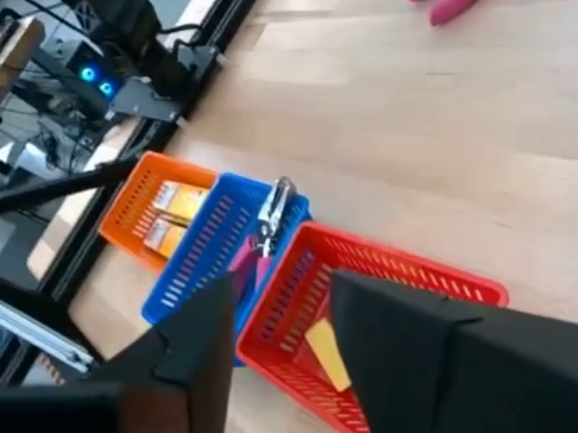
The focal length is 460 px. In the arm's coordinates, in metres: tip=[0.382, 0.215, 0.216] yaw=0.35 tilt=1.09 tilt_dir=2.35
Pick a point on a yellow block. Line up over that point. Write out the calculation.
Yellow block: at (320, 334)
Where the gripper would land: (510, 415)
Offset right in the picture: about -0.110 m
Offset up in the picture: about 0.066 m
Picture right, in the arm's axes = (cos(yaw), sin(yaw)) = (cos(0.35), sin(0.35)) = (0.939, 0.343)
Picture up, in the arm's axes = (-sin(yaw), cos(yaw)) = (-0.343, 0.939)
Move = offset right * picture right + offset up * picture up = -0.110 * (0.939, 0.343) + 0.066 * (-0.343, 0.939) = (-0.126, 0.024) m
New position = tip + move = (0.382, 0.215) + (-0.126, 0.024) = (0.256, 0.239) m
Distance to move = sqrt((-0.126)^2 + 0.024^2) = 0.128 m
Lined up before moving (within 0.02 m)? 0.128 >= 0.02, so no
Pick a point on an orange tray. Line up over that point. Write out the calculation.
Orange tray: at (127, 221)
Where the gripper would land: (510, 415)
Offset right in the picture: about -0.333 m
Offset up in the picture: about 0.237 m
Picture right, in the arm's axes = (cos(yaw), sin(yaw)) = (cos(0.35), sin(0.35)) = (0.939, 0.343)
Picture up, in the arm's axes = (-sin(yaw), cos(yaw)) = (-0.343, 0.939)
Move = offset right * picture right + offset up * picture up = -0.333 * (0.939, 0.343) + 0.237 * (-0.343, 0.939) = (-0.394, 0.108) m
New position = tip + move = (0.382, 0.215) + (-0.394, 0.108) = (-0.012, 0.323) m
Distance to move = sqrt((-0.394)^2 + 0.108^2) = 0.409 m
Lined up before moving (within 0.02 m)? 0.409 >= 0.02, so no
